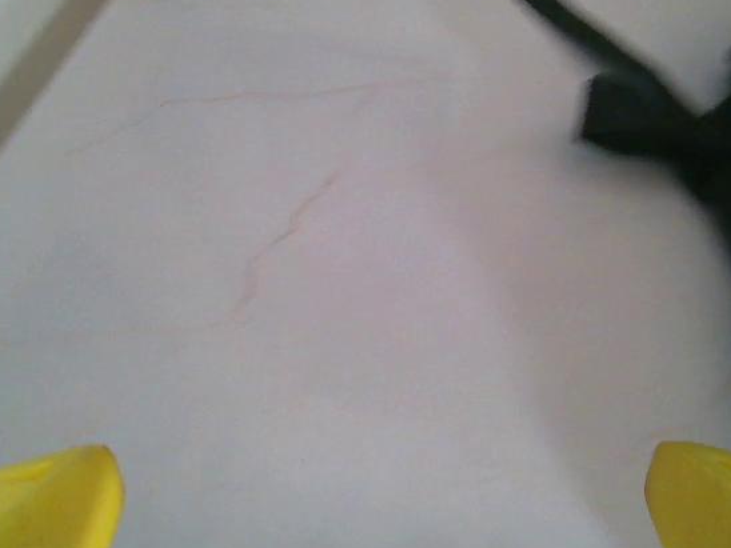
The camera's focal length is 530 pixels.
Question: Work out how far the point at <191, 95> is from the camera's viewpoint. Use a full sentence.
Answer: The camera depth at the point at <191, 95> is 32.8 cm.

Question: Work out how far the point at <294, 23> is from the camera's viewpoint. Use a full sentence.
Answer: The camera depth at the point at <294, 23> is 35.3 cm.

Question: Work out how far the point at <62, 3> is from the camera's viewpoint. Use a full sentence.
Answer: The camera depth at the point at <62, 3> is 38.7 cm.

